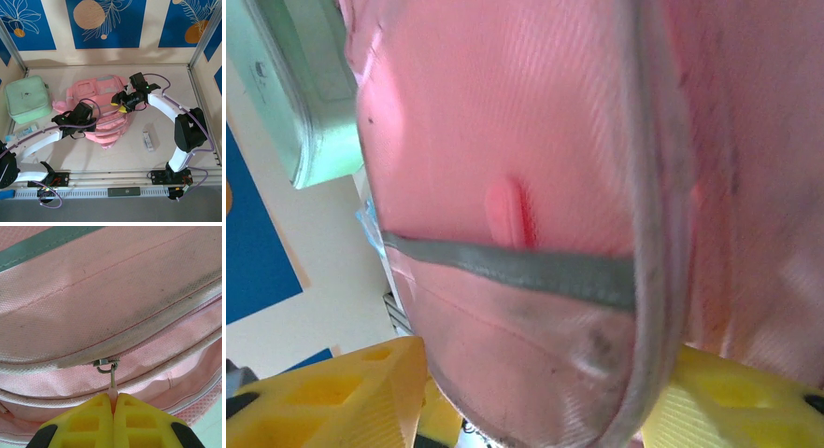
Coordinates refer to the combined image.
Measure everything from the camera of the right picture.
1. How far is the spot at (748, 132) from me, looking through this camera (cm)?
I'd estimate 9 cm.
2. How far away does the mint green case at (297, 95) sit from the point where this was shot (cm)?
It's roughly 37 cm from the lens.
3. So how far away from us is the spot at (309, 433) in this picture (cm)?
Its depth is about 6 cm.
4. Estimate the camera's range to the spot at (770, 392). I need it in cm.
Estimated at 7 cm.
